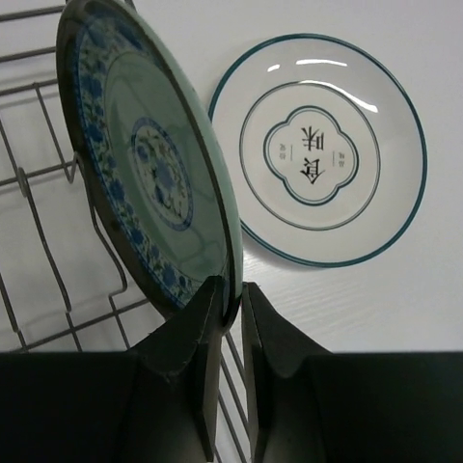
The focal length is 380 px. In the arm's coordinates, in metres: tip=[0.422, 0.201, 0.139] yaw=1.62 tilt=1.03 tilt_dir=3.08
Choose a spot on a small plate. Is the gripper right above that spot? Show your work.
Small plate: at (151, 183)
Spot straight below the gripper: (228, 291)
Offset right in the picture ≈ -0.031 m
Offset up in the picture ≈ 0.053 m
Picture right, in the arm's axes = (cos(yaw), sin(yaw)) = (cos(1.62), sin(1.62)) = (-0.049, 0.999)
Picture up, in the arm's axes = (-sin(yaw), cos(yaw)) = (-0.999, -0.049)
Move = offset right · picture right + offset up · picture up = -0.031 · (-0.049, 0.999) + 0.053 · (-0.999, -0.049) = (-0.051, -0.034) m
New position = tip + move = (0.422, 0.201) + (-0.051, -0.034) = (0.371, 0.167) m
Length of the move = √((-0.051)² + (-0.034)²) = 0.061 m
Lined up (within 0.02 m)? 0.061 ≥ 0.02, so no
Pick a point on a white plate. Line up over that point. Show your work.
White plate: at (320, 149)
Spot straight below the gripper: (228, 291)
Offset right in the picture ≈ 0.111 m
Offset up in the picture ≈ 0.127 m
Picture right, in the arm's axes = (cos(yaw), sin(yaw)) = (cos(1.62), sin(1.62)) = (-0.049, 0.999)
Picture up, in the arm's axes = (-sin(yaw), cos(yaw)) = (-0.999, -0.049)
Move = offset right · picture right + offset up · picture up = 0.111 · (-0.049, 0.999) + 0.127 · (-0.999, -0.049) = (-0.132, 0.105) m
New position = tip + move = (0.422, 0.201) + (-0.132, 0.105) = (0.290, 0.306) m
Length of the move = √((-0.132)² + 0.105²) = 0.169 m
Already lined up (within 0.02 m)? 0.169 ≥ 0.02, so no
